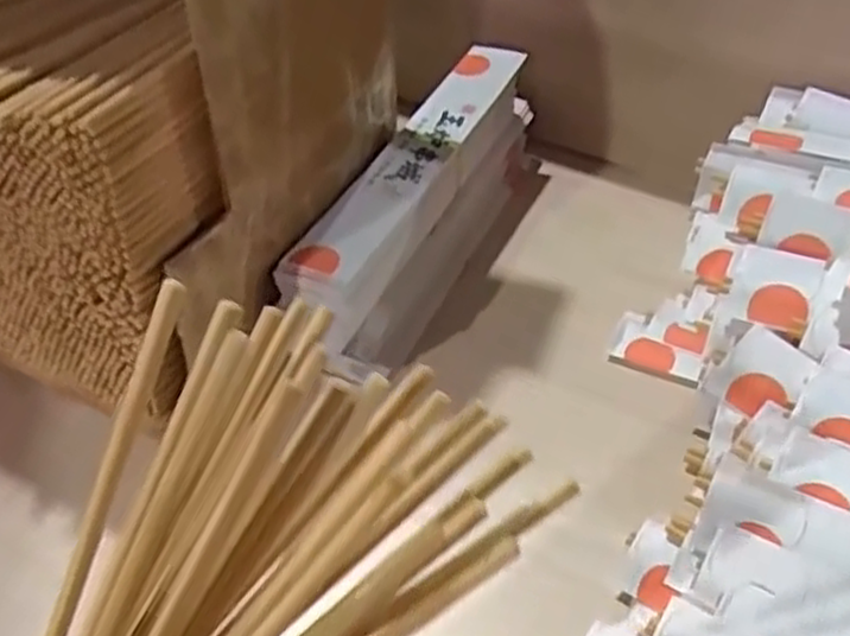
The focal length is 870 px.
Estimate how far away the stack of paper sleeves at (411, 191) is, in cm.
61.0
